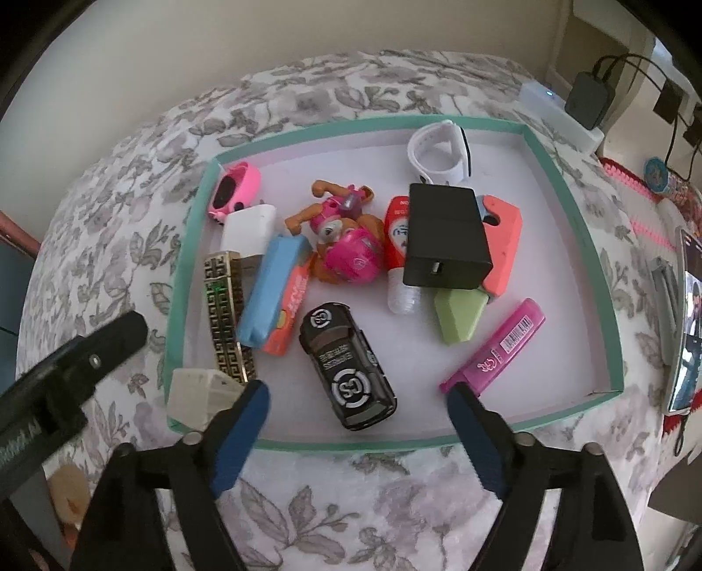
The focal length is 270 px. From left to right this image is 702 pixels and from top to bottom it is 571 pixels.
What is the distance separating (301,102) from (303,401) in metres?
0.31

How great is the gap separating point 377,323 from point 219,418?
10.6 centimetres

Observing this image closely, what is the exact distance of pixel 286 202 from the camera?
199mm

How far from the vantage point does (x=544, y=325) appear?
146mm

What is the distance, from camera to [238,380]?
14.7cm

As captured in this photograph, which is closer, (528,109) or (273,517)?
(273,517)

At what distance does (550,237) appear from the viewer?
0.16 meters

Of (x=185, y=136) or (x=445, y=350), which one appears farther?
(x=185, y=136)

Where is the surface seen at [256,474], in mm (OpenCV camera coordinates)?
(-65, 108, 145)

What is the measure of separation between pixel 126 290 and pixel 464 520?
356mm

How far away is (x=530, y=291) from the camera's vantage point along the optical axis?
0.504 feet

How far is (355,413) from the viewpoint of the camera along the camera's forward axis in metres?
0.12

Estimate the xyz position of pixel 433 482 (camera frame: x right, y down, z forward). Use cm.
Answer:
(4.5, 10.1, 13.1)

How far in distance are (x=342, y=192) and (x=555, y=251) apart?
162mm

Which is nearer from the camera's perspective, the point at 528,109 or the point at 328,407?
the point at 328,407

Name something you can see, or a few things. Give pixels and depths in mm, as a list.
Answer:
- blue rectangular case (268, 290): 135 mm
- grey-and-mauve floral bedspread (307, 505): 135 mm
- shallow teal-edged cardboard tray (548, 241): 161 mm
- black charger cube (445, 237): 118 mm
- pale green wedge (459, 314): 141 mm
- magenta highlighter (496, 347): 137 mm

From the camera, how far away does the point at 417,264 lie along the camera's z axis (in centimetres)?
12.1

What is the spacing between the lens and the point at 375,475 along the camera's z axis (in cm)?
13.7
